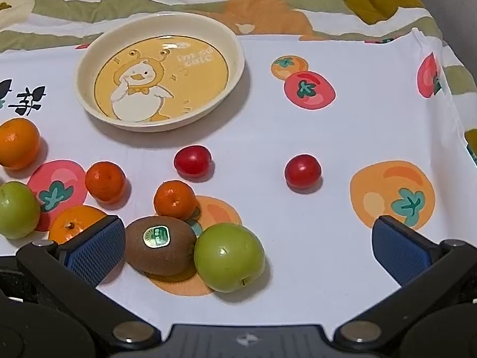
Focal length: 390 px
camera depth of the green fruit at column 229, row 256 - 272 mm.
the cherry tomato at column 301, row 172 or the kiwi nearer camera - The kiwi.
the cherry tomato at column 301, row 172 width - 34 mm.
